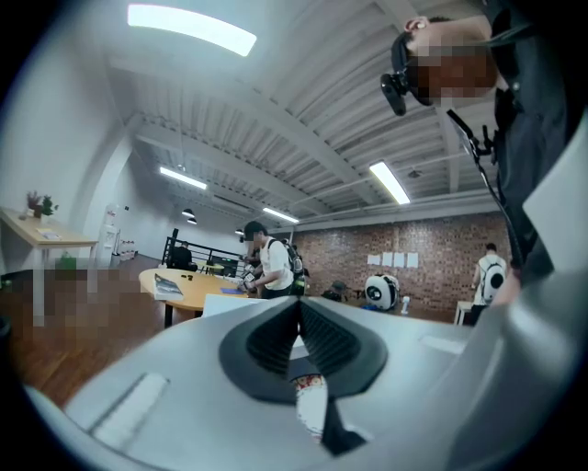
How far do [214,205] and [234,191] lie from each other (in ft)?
3.054

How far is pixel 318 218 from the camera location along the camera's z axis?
12.803ft

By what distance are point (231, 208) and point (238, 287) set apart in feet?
12.711

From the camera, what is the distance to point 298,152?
2144 millimetres

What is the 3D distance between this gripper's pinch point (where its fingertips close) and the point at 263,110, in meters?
1.806

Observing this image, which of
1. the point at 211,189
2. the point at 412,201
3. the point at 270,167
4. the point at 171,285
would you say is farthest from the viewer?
the point at 211,189

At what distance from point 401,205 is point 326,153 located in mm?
1798

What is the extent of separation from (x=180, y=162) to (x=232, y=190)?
1697 mm

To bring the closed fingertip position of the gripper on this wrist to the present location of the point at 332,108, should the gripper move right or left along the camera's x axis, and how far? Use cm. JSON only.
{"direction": "right", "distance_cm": 42.6}

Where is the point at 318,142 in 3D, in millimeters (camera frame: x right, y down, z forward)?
(327, -1203, 1713)

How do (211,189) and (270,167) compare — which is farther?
(211,189)

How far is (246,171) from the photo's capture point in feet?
8.463

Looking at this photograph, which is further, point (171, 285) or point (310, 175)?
point (310, 175)

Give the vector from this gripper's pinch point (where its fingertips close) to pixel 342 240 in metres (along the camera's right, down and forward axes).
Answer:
(1.268, 0.238, 3.491)

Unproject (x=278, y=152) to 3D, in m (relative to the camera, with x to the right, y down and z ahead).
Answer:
(-0.269, -1.330, 2.200)

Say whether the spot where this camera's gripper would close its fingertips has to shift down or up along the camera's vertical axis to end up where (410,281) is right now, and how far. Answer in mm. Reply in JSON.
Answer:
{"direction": "down", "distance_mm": 928}

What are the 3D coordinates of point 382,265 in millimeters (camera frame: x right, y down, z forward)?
(1858, 755, 2600)

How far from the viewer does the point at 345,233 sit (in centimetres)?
357.9

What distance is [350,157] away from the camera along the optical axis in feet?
6.573

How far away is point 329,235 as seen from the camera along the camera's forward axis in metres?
4.004

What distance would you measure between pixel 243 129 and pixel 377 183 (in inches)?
102.17

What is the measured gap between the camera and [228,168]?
237.7 centimetres

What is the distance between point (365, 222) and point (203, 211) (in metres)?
4.922

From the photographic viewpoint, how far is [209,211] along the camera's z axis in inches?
170.02

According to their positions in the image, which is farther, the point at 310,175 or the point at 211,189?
the point at 211,189

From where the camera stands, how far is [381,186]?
2493mm

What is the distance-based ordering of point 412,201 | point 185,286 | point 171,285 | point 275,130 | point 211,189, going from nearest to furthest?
1. point 171,285
2. point 185,286
3. point 275,130
4. point 412,201
5. point 211,189
